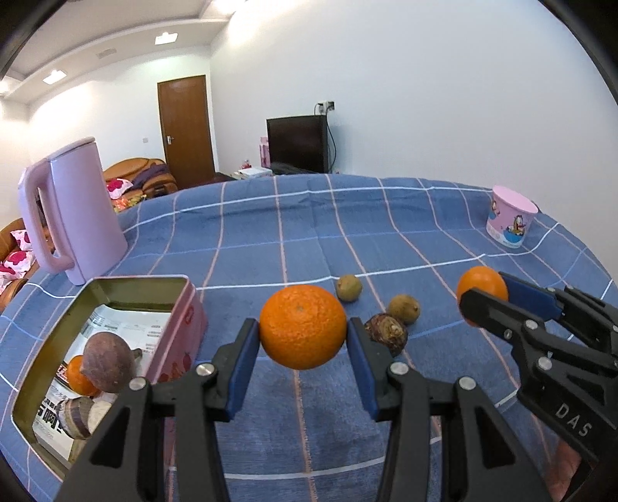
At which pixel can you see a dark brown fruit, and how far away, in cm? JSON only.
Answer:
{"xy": [388, 332], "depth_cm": 16.3}

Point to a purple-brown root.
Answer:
(108,363)

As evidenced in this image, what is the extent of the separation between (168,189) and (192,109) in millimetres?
1757

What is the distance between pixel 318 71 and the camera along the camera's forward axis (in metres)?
1.324

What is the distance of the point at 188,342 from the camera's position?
0.531ft

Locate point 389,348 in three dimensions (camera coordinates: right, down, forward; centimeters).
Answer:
(6.5, 6.2, 15.8)

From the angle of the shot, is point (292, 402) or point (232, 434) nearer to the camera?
point (232, 434)

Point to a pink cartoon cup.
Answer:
[510, 216]

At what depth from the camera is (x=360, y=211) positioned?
1.184ft

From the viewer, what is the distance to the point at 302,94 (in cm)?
156.3

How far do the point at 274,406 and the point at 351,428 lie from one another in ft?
0.176

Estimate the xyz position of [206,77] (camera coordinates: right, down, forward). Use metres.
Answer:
(-1.691, -3.299, 2.943)

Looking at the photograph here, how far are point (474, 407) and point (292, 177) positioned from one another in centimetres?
38.7

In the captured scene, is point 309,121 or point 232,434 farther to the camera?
point 309,121

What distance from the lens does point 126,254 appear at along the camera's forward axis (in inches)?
12.70

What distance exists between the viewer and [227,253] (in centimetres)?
30.2

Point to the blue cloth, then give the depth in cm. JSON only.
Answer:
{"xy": [309, 232], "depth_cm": 33.6}

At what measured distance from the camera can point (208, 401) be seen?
0.204 feet

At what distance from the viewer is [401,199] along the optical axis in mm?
365

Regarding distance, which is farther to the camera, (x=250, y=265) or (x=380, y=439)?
(x=250, y=265)

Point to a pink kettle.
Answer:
(73, 216)

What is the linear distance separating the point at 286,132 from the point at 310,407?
6.327 feet

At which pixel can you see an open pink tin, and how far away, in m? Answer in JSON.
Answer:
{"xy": [182, 328], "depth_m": 0.155}
